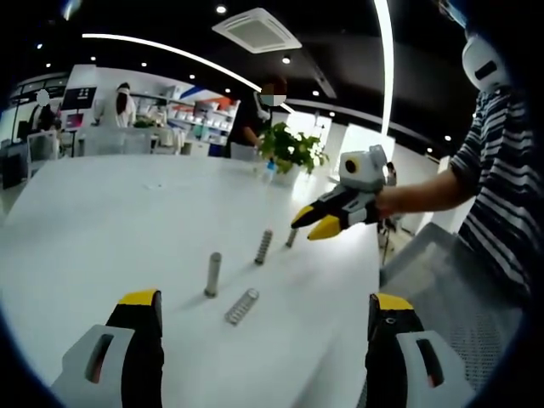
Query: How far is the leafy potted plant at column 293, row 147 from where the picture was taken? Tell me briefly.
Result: The leafy potted plant at column 293, row 147 sits about 34.9 inches away.
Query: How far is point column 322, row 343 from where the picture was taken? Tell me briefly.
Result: Point column 322, row 343 sits about 6.1 inches away.
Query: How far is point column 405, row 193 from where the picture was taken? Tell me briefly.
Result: Point column 405, row 193 sits about 10.6 inches away.
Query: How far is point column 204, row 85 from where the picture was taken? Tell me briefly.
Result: Point column 204, row 85 sits about 155.1 inches away.
